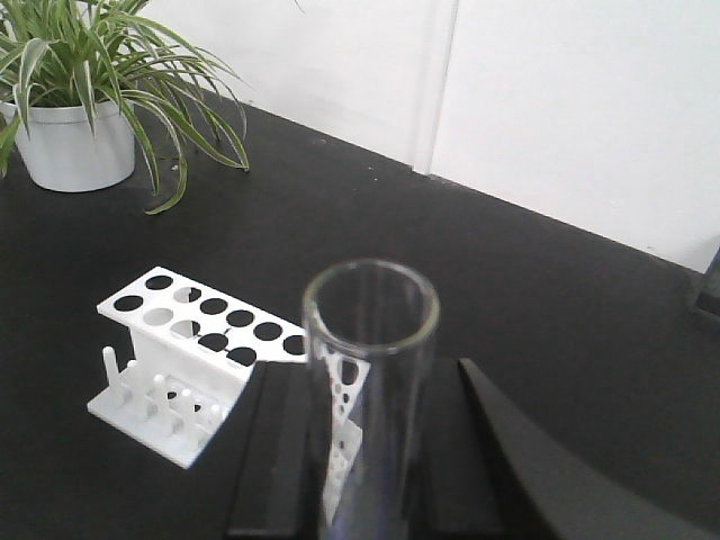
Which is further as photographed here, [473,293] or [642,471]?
[473,293]

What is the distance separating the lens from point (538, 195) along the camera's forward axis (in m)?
0.846

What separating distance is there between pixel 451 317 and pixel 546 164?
0.321 meters

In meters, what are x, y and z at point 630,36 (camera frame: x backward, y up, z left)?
(-0.688, 0.260, -0.332)

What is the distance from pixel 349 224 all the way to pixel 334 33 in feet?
1.172

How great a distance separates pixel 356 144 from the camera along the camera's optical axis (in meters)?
1.004

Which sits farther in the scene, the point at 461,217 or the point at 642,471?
the point at 461,217

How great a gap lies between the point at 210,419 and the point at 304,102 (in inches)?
27.41

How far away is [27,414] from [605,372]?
55.1 centimetres

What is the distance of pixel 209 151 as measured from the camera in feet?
2.914

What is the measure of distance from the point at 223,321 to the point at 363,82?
0.599m

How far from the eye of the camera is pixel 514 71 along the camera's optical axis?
788 mm

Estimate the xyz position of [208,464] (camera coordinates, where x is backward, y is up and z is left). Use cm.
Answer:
(-8.4, -3.2, 2.3)

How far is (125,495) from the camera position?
429 millimetres

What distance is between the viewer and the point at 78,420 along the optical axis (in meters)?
0.481

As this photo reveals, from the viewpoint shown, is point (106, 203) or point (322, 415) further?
point (106, 203)

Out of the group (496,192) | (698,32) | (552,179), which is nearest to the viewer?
(698,32)

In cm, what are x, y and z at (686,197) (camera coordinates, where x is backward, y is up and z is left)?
(-72.8, 6.6, -42.5)

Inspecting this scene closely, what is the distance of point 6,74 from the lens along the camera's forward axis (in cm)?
65.9

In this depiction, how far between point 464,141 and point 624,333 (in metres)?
0.385

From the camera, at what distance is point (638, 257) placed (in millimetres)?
775

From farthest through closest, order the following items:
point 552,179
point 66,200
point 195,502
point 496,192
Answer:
point 496,192, point 552,179, point 66,200, point 195,502

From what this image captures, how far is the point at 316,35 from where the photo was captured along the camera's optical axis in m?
0.951
